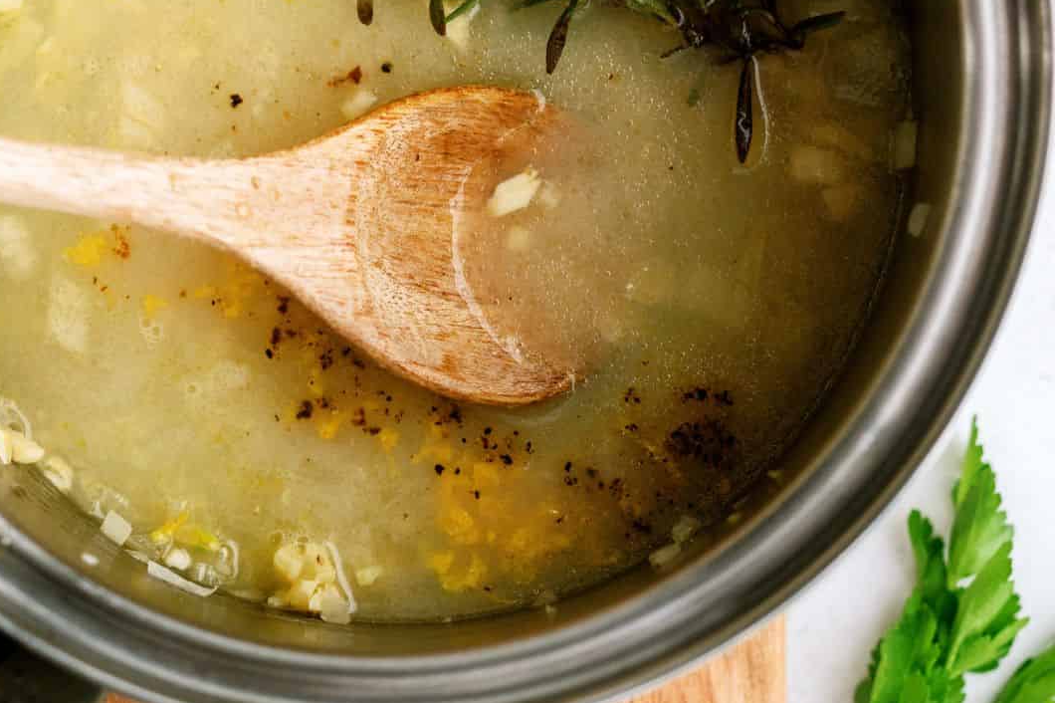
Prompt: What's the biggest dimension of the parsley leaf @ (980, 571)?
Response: 2.0 inches

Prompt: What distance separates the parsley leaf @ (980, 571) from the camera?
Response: 19.3 inches

